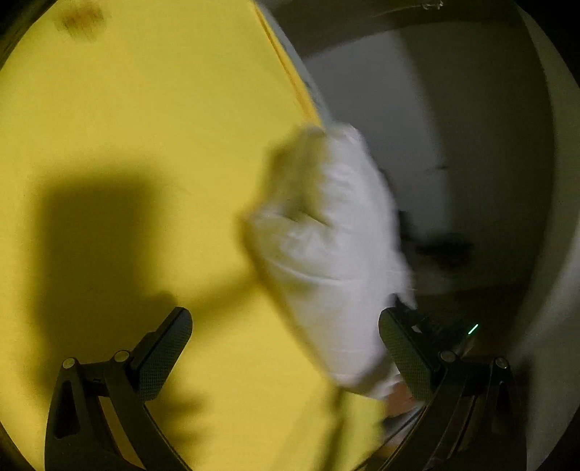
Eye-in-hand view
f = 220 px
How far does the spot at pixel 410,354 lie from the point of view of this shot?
The spot at pixel 410,354 sits about 7.2 cm away.
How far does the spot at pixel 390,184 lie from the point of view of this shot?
The spot at pixel 390,184 sits about 174.1 cm away.
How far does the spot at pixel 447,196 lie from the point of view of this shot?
The spot at pixel 447,196 sits about 155.2 cm away.
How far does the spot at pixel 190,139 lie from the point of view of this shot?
The spot at pixel 190,139 sits about 14.8 cm away.
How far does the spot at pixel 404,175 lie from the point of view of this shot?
The spot at pixel 404,175 sits about 163.7 cm away.
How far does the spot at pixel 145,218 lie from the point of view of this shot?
The spot at pixel 145,218 sits about 11.9 cm away.
